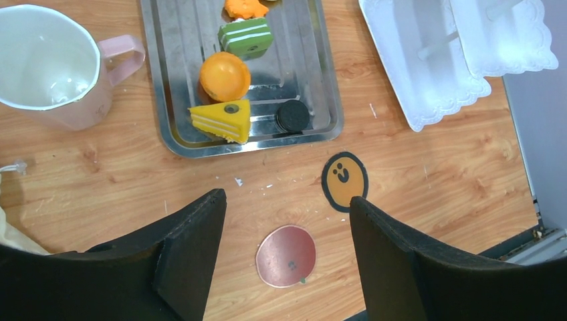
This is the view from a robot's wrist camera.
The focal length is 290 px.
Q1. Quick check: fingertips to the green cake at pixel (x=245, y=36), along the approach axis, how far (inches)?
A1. 11.0in

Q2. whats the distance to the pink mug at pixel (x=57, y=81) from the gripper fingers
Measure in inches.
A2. 12.0in

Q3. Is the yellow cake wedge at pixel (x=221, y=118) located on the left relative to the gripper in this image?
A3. yes

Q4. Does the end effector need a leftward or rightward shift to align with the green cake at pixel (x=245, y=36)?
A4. left

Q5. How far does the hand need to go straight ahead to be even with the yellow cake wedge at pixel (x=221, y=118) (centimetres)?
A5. 17.2cm

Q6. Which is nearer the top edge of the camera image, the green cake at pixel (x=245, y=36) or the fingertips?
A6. the green cake at pixel (x=245, y=36)

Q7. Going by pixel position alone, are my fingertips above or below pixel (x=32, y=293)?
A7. above

